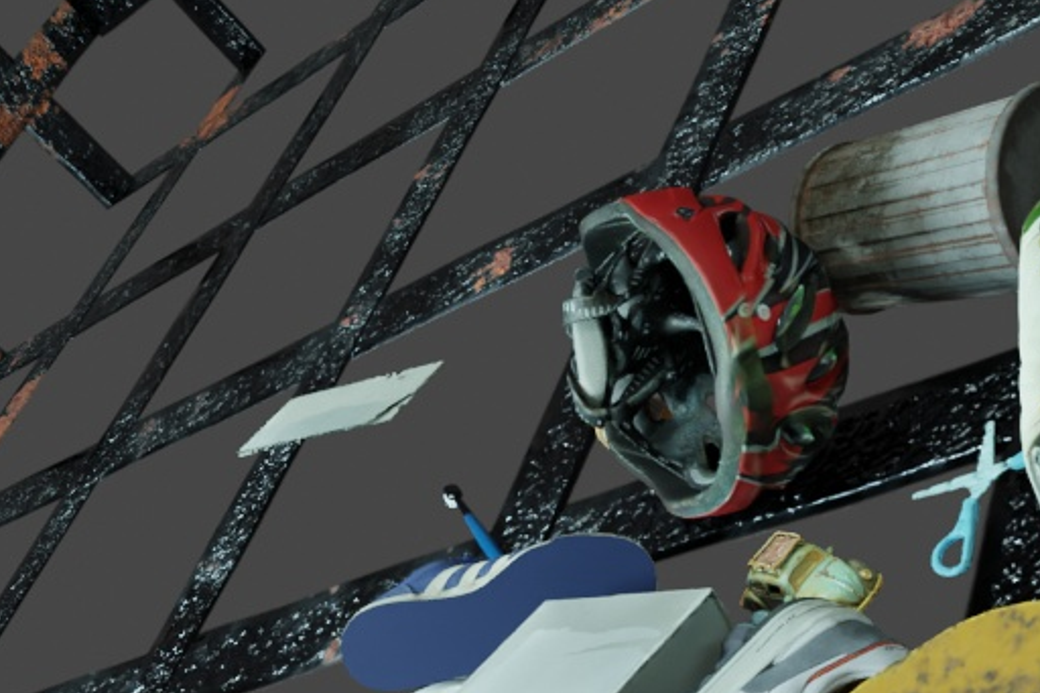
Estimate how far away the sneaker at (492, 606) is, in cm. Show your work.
Edges: (348, 676), (637, 542)
Physical size across the view ≈ 23.1 cm
Size in pixels = sqrt((637 - 348)^2 + (676 - 542)^2) = 319 px
Focal length ≈ 1860 px
Distance from the camera = focal length * physical size / size in pixels = 1860 * 23.1 / 319 = 134.7 cm
